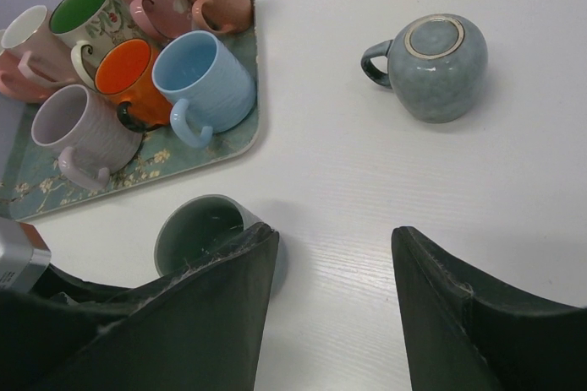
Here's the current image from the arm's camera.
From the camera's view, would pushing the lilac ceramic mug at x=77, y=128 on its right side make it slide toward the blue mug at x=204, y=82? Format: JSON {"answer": "no"}
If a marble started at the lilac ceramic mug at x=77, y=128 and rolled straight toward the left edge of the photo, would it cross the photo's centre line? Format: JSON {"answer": "no"}
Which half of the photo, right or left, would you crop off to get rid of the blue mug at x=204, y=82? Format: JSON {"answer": "left"}
